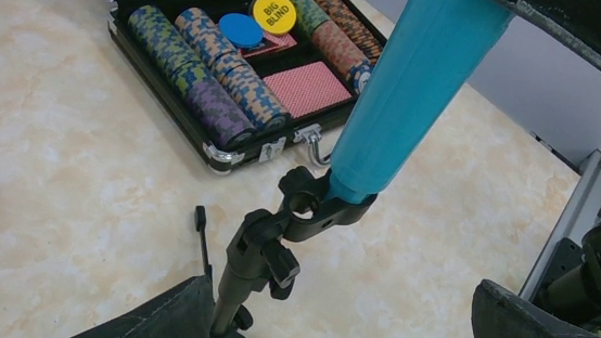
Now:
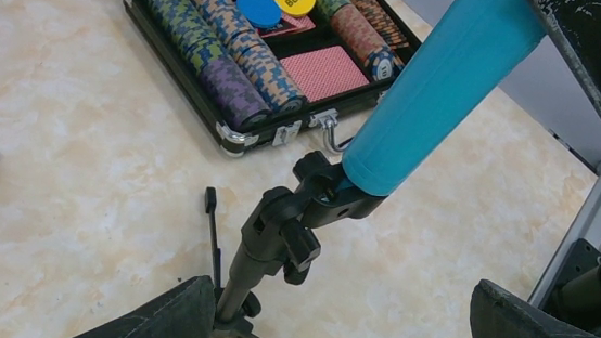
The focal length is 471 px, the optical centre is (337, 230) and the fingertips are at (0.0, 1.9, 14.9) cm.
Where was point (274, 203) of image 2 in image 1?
[254, 225]
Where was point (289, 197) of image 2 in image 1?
[268, 219]
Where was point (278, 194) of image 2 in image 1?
[258, 216]
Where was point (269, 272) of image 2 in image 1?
[256, 288]
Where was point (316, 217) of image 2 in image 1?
[300, 232]
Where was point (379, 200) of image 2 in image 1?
[364, 207]
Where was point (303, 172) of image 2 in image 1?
[287, 188]
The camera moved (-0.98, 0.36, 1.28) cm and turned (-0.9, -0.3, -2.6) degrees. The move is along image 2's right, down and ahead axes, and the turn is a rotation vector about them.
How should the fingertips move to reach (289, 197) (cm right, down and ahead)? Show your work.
Match in image 1: (268, 219)
Lens distortion: small
With the camera's turn undone = (268, 219) rotated by (0.9, 0.3, 2.6) degrees = (271, 209)
Disparity in x = 271 − 289 = -18 px
Pixels from centre = 271 − 337 = -66 px
Depth = (focal length × move right − pixels from centre × move ahead) ÷ disparity = (471 × (-0.98) − (-66) × 1.28) ÷ (-18) = (-461.58 − (-84.48)) ÷ (-18) = -377.1 ÷ (-18) = 21.0 cm
Right of the camera = (x − centre x) × depth ÷ focal length = (289 − 337) × 21.0 ÷ 471 = -2.1 cm
Down from the camera = (y − centre y) × depth ÷ focal length = (197 − 230) × 21.0 ÷ 471 = -1.5 cm
From the fingertips = (right, down, depth) − fingertips = (-2.1, -1.5, 21.0) − (0.0, 1.9, 14.9) = (-2.1, -3.4, 6.1) cm
Between the fingers? no
